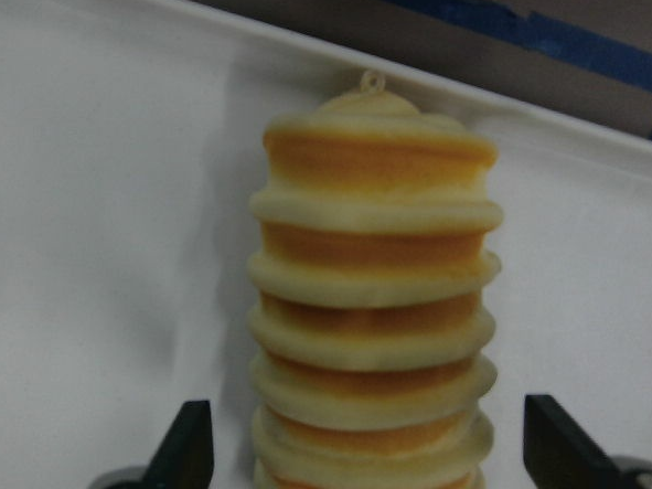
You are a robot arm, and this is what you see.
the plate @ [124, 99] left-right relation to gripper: Left
